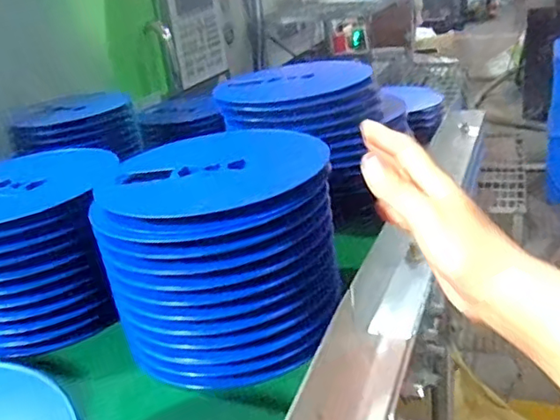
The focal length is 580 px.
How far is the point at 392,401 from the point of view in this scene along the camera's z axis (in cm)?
36.7

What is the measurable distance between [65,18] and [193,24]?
0.480 metres

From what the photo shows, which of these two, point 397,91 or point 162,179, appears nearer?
point 162,179

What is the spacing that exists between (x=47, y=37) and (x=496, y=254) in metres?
1.011

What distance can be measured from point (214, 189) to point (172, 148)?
10.1 centimetres

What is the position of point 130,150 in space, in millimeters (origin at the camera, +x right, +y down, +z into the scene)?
(-220, -88, 852)

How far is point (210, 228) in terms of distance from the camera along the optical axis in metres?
0.397

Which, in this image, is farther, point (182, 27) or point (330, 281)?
point (182, 27)

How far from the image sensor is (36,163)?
1.826 feet

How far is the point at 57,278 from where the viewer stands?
485 millimetres

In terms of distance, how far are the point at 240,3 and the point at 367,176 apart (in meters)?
2.096

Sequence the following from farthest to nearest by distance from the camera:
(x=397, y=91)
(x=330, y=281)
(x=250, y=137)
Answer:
(x=397, y=91) > (x=250, y=137) > (x=330, y=281)

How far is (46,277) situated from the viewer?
48.2 cm

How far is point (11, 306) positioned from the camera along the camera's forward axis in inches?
18.93

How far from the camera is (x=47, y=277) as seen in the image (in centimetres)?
48.3

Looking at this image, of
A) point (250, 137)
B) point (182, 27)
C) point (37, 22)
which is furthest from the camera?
point (182, 27)

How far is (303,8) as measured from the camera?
8.260ft

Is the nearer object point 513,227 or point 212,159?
point 212,159

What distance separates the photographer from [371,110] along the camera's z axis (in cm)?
63.4

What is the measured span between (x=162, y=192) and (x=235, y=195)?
5.5 centimetres

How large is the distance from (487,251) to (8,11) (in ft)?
3.213

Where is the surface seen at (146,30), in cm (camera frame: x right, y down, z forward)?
(-30.7, -41.4, 133.2)

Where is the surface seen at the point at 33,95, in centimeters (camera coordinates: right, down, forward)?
(-45.0, -20.9, 105.6)
